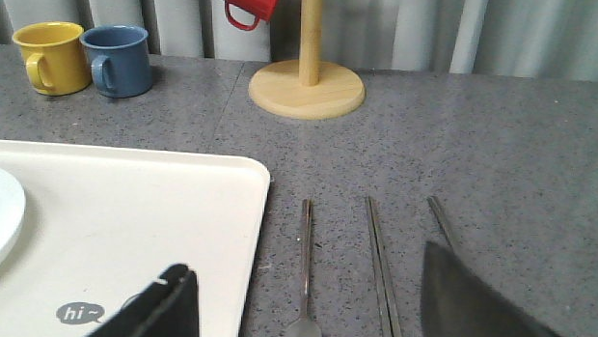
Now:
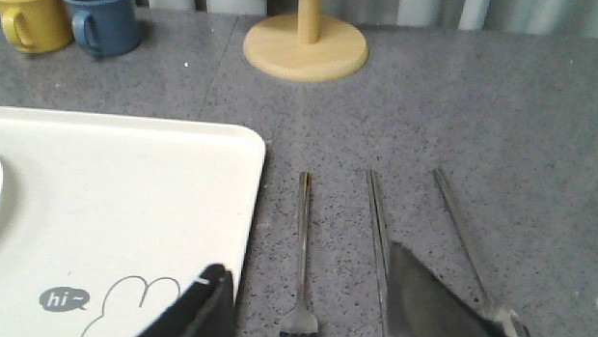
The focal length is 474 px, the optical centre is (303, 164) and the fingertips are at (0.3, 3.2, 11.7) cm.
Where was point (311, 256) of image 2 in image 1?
[314, 275]
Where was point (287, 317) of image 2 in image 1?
[292, 329]
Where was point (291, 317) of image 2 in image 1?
[296, 328]
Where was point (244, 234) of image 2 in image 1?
[250, 254]
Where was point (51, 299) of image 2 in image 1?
[68, 313]
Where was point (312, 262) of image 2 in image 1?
[315, 280]
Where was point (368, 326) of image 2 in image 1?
out of view
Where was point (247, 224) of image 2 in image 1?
[253, 245]
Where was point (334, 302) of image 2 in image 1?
[336, 316]
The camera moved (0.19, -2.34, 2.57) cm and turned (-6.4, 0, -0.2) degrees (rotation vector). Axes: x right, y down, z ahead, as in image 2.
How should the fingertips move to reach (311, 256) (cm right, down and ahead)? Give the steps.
Match in image 1: (314, 275)
Lens distortion: small
With the camera's turn undone = (314, 275) rotated by (6.4, 0, 0.2) degrees = (313, 220)
Shift in y = 220 - 256 = -36 px
Pixels from centre = 220 - 164 = 56 px
Depth = (focal length * move down - pixels from centre * move ahead) / shift = (474 * (-2.34) - 56 * 2.57) / (-36) = (-1109.16 - 143.92) / (-36) = -1253.08 / (-36) = 34.8 cm
Right of the camera = (x - centre x) * depth / focal length = (311 - 303) * 34.8 / 474 = 0.6 cm
Down from the camera = (y - centre y) * depth / focal length = (256 - 164) * 34.8 / 474 = 6.8 cm
Offset = (right, down, depth) - fingertips = (0.6, 6.8, 34.8) - (0.3, 3.2, 11.7) = (0.3, 3.6, 23.1) cm
If I closed now, would that point be between the fingertips? no
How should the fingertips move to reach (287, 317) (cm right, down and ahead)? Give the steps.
Match in image 1: (292, 329)
Lens distortion: small
With the camera's turn undone = (292, 329) rotated by (6.4, 0, 0.2) degrees = (292, 272)
Shift in y = 272 - 317 = -45 px
Pixels from centre = 272 - 164 = 108 px
Depth = (focal length * move down - pixels from centre * move ahead) / shift = (474 * (-2.34) - 108 * 2.57) / (-45) = (-1109.16 - 277.56) / (-45) = -1386.72 / (-45) = 30.8 cm
Right of the camera = (x - centre x) * depth / focal length = (287 - 303) * 30.8 / 474 = -1.0 cm
Down from the camera = (y - centre y) * depth / focal length = (317 - 164) * 30.8 / 474 = 9.9 cm
Offset = (right, down, depth) - fingertips = (-1.0, 9.9, 30.8) - (0.3, 3.2, 11.7) = (-1.3, 6.7, 19.1) cm
If I closed now, would that point be between the fingertips? no
